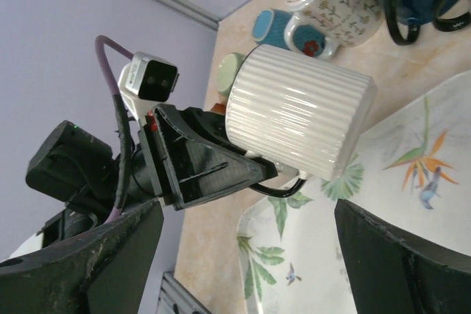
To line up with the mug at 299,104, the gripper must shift right.
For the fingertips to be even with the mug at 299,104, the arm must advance 0.08 metres.
